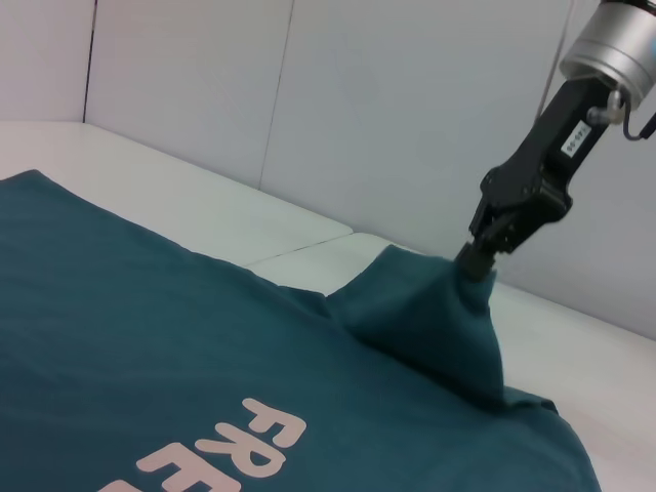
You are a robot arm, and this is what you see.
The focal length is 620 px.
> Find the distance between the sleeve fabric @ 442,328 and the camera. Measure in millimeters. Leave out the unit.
497
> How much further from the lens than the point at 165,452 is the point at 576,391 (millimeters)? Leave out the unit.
216
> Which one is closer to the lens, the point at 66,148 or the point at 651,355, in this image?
point at 651,355
